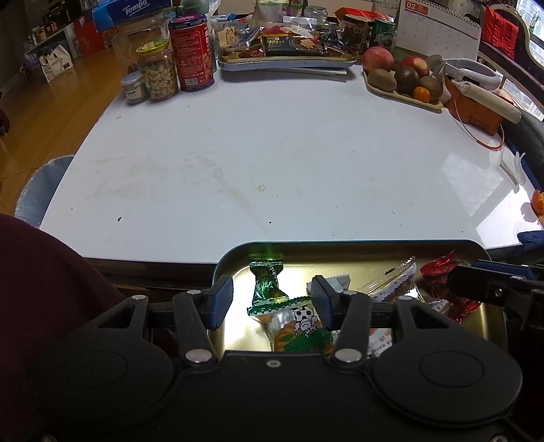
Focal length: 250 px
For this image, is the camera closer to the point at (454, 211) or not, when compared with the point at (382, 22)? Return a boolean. true
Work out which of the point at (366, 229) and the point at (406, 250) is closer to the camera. the point at (406, 250)
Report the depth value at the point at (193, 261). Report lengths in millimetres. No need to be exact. 259 mm
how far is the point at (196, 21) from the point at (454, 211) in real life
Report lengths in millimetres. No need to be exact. 526 mm
